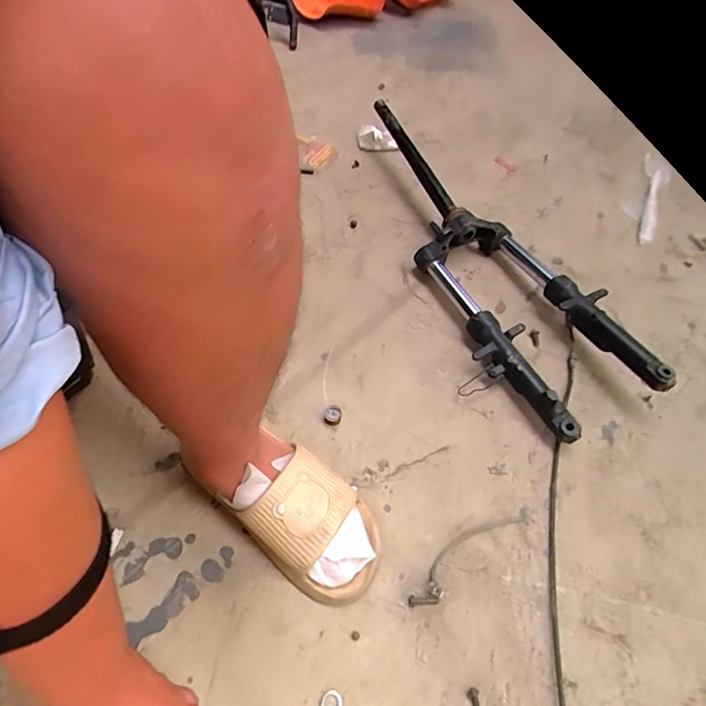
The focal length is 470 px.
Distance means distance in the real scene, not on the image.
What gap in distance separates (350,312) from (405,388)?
0.535 feet

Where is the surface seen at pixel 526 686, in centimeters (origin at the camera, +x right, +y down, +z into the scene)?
(18.1, 34.8, 49.0)

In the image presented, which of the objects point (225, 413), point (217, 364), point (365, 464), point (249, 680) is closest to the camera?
point (217, 364)

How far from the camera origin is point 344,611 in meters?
0.519

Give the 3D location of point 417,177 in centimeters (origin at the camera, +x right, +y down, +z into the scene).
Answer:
(11.3, -31.1, 82.7)

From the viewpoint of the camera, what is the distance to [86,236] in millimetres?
173

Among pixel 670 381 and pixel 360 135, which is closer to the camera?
pixel 670 381

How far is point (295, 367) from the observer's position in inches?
26.90

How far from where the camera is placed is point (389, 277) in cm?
79.3

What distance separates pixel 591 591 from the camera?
54.5 centimetres

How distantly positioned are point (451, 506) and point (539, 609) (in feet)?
0.466

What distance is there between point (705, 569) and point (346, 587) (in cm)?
43.0

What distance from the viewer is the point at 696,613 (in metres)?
0.536

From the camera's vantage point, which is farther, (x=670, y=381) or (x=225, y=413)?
(x=670, y=381)

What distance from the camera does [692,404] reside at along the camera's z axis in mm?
695

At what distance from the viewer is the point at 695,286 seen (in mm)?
822

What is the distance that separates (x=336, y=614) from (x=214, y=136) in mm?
511

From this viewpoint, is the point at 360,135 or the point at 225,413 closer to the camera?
the point at 225,413

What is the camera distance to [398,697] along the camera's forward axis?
47.9cm

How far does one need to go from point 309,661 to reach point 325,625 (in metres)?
0.037

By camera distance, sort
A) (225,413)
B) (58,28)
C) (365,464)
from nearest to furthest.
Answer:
(58,28) → (225,413) → (365,464)

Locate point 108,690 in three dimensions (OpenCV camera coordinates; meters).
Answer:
(-0.157, 0.217, 0.299)

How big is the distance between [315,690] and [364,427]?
29.4 cm
